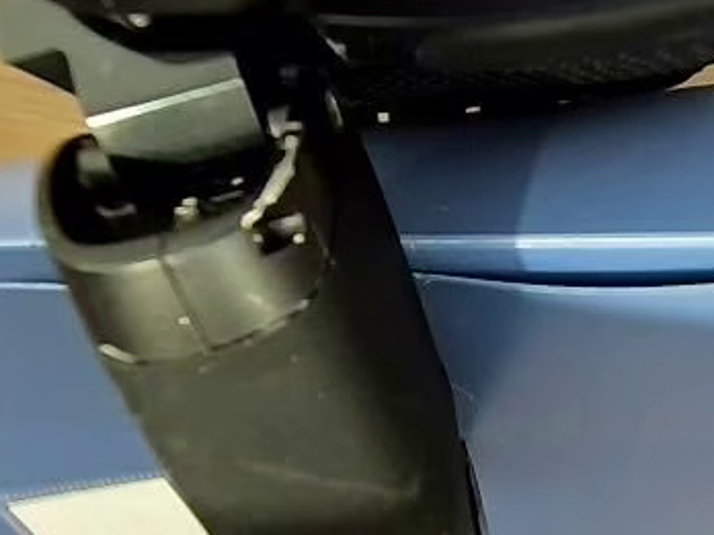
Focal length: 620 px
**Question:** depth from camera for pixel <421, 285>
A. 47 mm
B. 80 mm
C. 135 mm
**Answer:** B

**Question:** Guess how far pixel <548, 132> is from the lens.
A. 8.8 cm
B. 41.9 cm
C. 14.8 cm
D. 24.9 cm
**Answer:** A

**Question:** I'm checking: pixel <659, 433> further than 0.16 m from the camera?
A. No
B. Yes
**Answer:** A

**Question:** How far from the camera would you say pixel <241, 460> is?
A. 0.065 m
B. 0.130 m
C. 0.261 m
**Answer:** A

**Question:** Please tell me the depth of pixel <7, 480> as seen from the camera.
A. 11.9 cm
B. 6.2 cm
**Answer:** A

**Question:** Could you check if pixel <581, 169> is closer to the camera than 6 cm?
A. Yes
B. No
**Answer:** B

